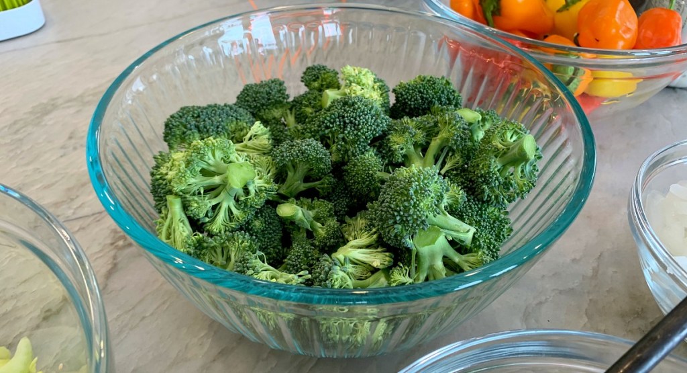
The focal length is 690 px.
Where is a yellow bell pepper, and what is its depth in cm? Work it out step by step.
Position in the image: (611, 84)
Edge pixels: (587, 87), (641, 80)
Size in the image = √((641 − 587)² + (87 − 80)²) = 54 px
Real size ≈ 3.7 cm
Depth = focal length × real size / size in the image = 690 × 3.7 / 54 = 47.3 cm
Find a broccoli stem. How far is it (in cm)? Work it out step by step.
Position in the image: (453, 228)
Edge pixels: (431, 217), (472, 237)
Size in the image = √((472 − 431)² + (237 − 217)²) = 46 px
Real size ≈ 2.2 cm
Depth = focal length × real size / size in the image = 690 × 2.2 / 46 = 33.0 cm
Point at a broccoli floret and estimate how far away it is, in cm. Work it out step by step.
Position in the image: (221, 183)
Edge pixels: (170, 169), (270, 195)
Size in the image = √((270 − 170)² + (195 − 169)²) = 103 px
Real size ≈ 5.2 cm
Depth = focal length × real size / size in the image = 690 × 5.2 / 103 = 34.8 cm
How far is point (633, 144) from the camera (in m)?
0.489
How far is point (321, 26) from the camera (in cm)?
46.6
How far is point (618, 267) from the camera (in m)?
0.398
